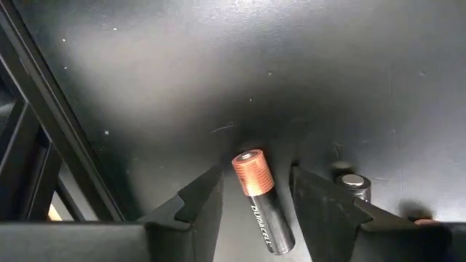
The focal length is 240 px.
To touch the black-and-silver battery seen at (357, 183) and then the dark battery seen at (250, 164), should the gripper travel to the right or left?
left
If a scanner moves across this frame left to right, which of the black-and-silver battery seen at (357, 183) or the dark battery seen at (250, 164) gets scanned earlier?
the dark battery
